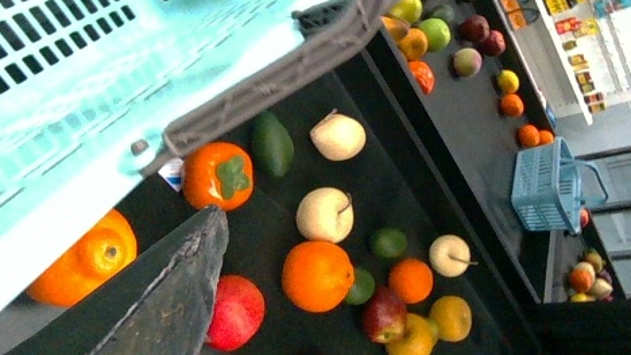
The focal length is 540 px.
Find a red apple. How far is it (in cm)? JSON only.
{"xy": [237, 308], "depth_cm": 58.9}
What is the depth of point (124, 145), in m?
0.211
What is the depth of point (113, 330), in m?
0.067
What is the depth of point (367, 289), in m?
0.838
